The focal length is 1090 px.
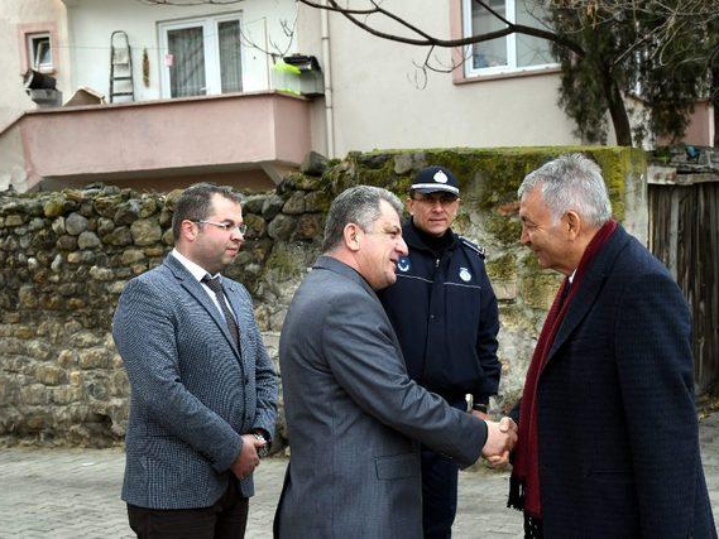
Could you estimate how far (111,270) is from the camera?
932 centimetres

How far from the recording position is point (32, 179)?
55.2 ft

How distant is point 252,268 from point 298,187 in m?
0.79

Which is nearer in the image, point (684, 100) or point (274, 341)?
point (274, 341)

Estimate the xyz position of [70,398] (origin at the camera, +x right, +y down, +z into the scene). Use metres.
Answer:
(-2.54, 1.13, 9.61)

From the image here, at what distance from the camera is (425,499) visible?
501 centimetres

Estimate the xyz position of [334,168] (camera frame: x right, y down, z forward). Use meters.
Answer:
(-0.19, -0.78, 8.39)

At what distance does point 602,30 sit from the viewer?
457 inches

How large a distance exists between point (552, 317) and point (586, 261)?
270mm

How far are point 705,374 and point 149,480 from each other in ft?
24.6

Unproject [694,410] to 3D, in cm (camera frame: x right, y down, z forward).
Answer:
(98, 42, 319)

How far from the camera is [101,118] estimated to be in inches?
641

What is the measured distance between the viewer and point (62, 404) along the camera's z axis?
9694mm

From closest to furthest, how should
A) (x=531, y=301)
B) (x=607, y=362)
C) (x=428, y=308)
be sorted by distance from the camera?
(x=607, y=362) → (x=428, y=308) → (x=531, y=301)

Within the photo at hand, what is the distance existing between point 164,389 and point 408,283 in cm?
153

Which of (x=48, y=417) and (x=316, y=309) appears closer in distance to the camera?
(x=316, y=309)

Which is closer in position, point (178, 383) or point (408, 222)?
point (178, 383)

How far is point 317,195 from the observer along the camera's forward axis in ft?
27.6

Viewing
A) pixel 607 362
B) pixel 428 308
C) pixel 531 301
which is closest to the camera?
pixel 607 362

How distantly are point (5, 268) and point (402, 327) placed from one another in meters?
5.83

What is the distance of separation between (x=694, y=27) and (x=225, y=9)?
820 cm

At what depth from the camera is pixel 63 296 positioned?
9584 millimetres

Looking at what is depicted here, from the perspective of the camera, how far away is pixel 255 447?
422 cm
